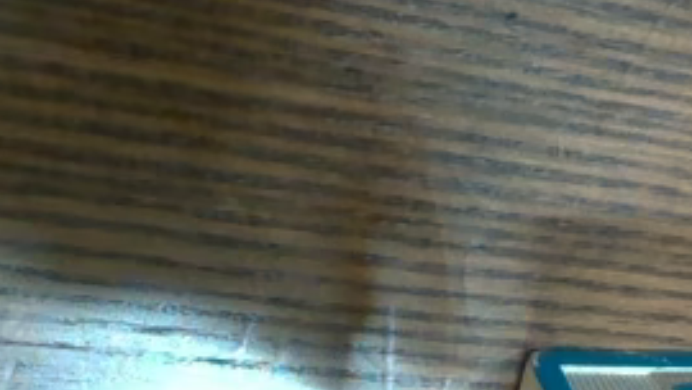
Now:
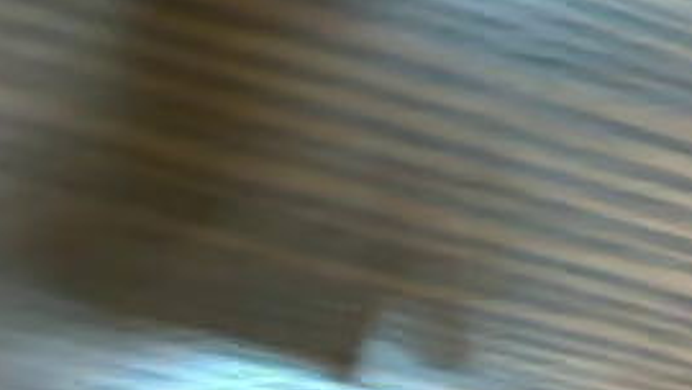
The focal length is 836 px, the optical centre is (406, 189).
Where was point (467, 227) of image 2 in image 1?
out of view
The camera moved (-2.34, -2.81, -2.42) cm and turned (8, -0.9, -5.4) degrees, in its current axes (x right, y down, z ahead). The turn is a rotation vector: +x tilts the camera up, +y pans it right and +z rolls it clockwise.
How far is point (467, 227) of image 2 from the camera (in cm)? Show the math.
In image 1: out of view, so can't triangulate
Estimated depth ≈ 10.4 cm
